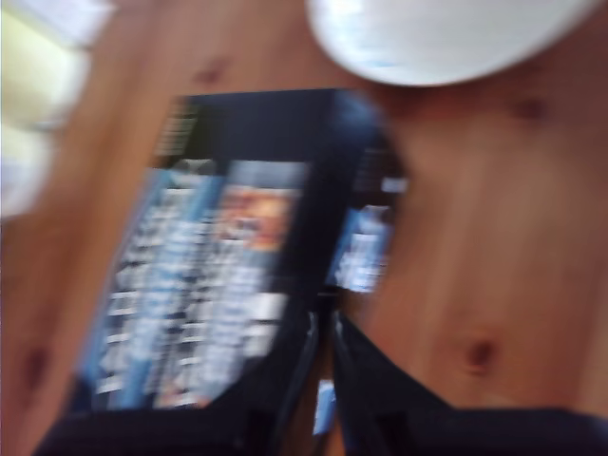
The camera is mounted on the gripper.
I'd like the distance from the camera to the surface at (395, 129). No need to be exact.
The surface at (395, 129) sits about 33 cm away.
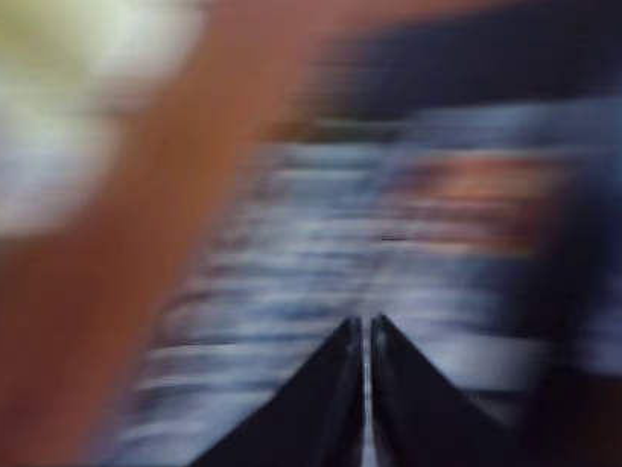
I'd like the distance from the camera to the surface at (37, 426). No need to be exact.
The surface at (37, 426) sits about 40 cm away.
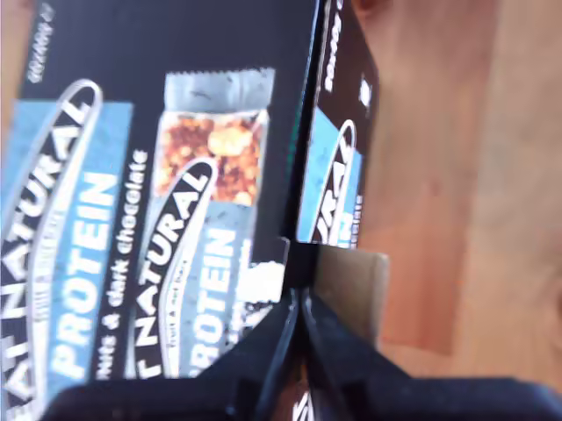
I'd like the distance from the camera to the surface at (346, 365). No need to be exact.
The surface at (346, 365) sits about 8 cm away.
